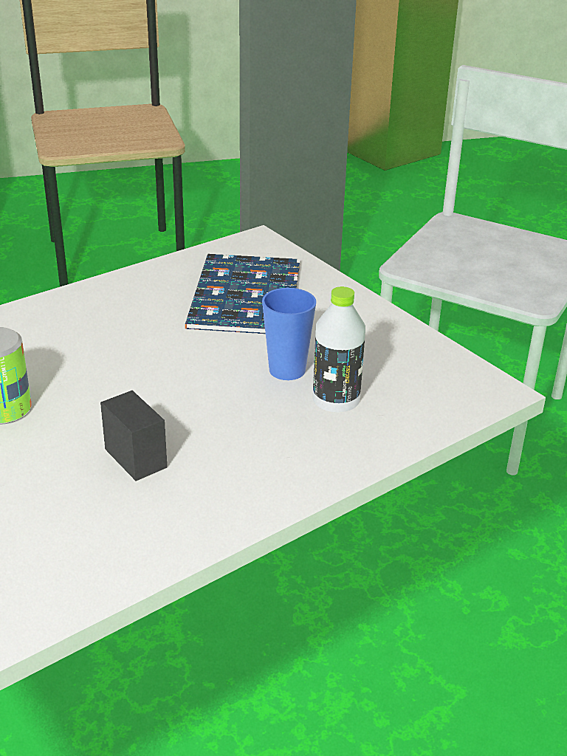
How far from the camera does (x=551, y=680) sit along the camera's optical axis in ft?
6.419

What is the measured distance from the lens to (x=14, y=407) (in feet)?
4.252

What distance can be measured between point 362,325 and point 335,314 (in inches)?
1.61

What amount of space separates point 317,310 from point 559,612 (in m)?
0.965

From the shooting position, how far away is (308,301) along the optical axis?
138.4 centimetres

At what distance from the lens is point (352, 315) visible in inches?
50.50

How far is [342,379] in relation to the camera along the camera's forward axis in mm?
1315

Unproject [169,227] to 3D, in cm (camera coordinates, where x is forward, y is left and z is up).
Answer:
(360.2, 41.4, 54.7)

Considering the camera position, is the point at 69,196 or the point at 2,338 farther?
the point at 69,196

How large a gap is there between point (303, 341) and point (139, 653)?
92.0 centimetres

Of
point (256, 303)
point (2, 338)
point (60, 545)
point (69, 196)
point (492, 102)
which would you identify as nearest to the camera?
point (60, 545)

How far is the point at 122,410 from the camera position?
121.0 cm

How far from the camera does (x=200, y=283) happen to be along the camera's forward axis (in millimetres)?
1613

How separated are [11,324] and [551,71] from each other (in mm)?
3462

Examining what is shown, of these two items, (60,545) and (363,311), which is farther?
(363,311)

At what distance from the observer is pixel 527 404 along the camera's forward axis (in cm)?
137.0

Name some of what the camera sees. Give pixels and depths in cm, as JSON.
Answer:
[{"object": "bottle", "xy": [339, 354], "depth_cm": 129.2}, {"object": "book", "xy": [238, 291], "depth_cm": 159.3}]

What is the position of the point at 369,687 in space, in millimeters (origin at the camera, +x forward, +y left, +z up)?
(1932, -167, -602)
